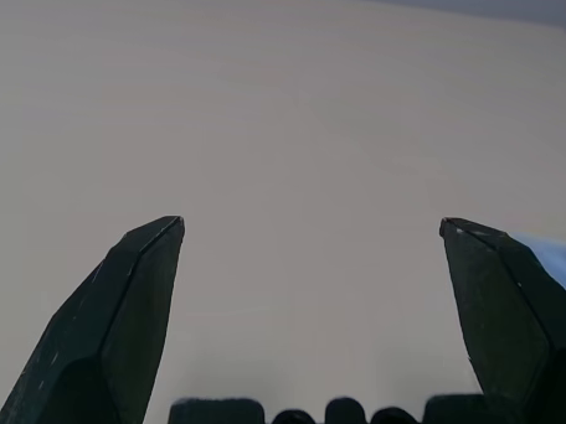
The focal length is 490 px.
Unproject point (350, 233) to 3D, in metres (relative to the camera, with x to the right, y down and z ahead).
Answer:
(0.040, 0.013, 0.291)

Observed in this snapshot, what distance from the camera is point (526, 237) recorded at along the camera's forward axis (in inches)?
12.32

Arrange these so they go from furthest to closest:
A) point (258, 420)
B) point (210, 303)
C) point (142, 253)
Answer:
1. point (210, 303)
2. point (142, 253)
3. point (258, 420)

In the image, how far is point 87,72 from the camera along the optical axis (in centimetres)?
44.4

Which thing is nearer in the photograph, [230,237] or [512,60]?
[230,237]

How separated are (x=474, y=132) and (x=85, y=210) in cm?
33.9

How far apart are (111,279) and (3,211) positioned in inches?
8.14

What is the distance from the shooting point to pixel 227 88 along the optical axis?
0.452 metres

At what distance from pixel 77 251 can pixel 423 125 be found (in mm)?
319

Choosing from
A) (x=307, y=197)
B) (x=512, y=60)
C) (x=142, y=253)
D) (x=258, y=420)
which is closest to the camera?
(x=258, y=420)

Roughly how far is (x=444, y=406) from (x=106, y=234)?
22.5 centimetres

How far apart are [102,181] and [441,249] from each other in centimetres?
20.8

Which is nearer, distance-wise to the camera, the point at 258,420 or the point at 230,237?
the point at 258,420

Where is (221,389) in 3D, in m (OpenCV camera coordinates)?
(-0.024, 0.069, 0.192)

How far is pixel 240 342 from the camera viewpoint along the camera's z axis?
0.698ft

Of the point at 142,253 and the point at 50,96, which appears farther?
the point at 50,96

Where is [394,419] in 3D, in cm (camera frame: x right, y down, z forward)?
(1.5, 2.7, 6.6)

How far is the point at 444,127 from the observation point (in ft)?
1.462

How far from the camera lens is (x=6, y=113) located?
1.175 ft

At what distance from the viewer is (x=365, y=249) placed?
0.279m

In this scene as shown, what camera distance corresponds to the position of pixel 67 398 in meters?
0.077

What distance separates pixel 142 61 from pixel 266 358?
37.4 cm

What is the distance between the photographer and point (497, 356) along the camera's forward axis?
0.098 metres
